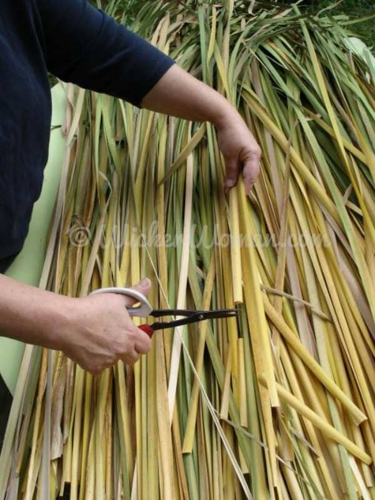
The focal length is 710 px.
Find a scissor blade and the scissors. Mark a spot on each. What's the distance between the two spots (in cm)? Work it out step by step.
Scissor blade: at (196, 318), depth ≈ 89.5 cm
Scissors: at (165, 312), depth ≈ 89.7 cm
Gap across the image ≈ 4.0 cm
Depth gap = 89.7 - 89.5 = 0.2 cm
Distance = sqrt(gap across the image^2 + depth gap^2) = sqrt(4.0^2 + 0.2^2) = 4.0 cm
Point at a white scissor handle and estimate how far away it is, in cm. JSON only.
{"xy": [130, 293], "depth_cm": 87.0}
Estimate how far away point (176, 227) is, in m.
1.045
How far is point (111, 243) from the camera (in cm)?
103.9
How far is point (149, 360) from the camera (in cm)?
92.6
